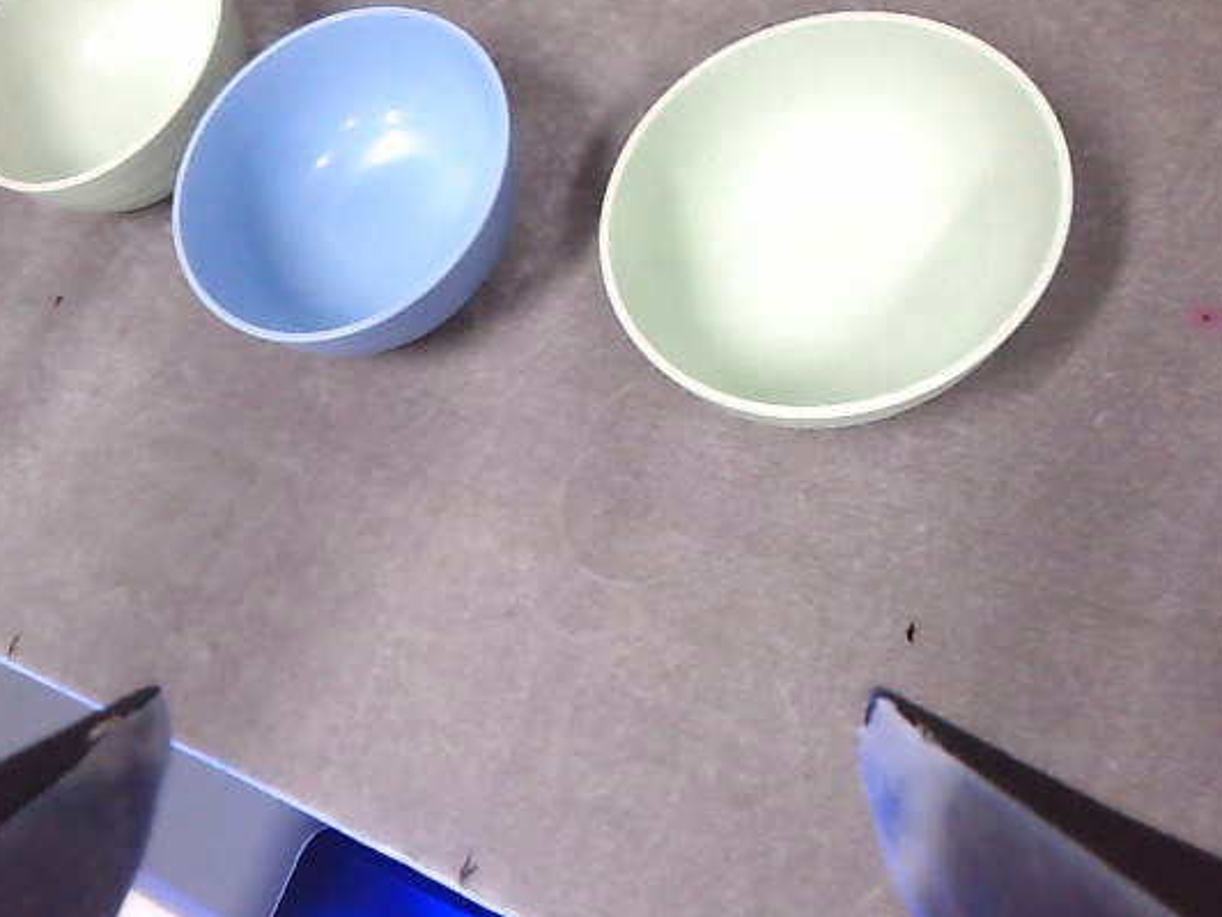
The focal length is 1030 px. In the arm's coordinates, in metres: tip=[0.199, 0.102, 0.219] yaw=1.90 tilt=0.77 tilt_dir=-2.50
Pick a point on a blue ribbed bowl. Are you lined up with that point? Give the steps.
Blue ribbed bowl: pixel (345, 173)
Where the gripper would land if it went straight down: (709, 825)
Error right in the picture: about -0.134 m
Error up in the picture: about 0.263 m
Picture right, in the arm's axes = (cos(yaw), sin(yaw)) = (cos(1.90), sin(1.90)) = (-0.323, 0.946)
Picture up, in the arm's axes = (-sin(yaw), cos(yaw)) = (-0.946, -0.323)
Move = error right * picture right + error up * picture up = -0.134 * (-0.323, 0.946) + 0.263 * (-0.946, -0.323) = (-0.206, -0.212) m
Target = tip + move = (0.199, 0.102) + (-0.206, -0.212) = (-0.007, -0.110) m
Distance to move = sqrt((-0.206)^2 + (-0.212)^2) = 0.296 m
Lined up (within 0.02 m)? 0.296 >= 0.02, so no
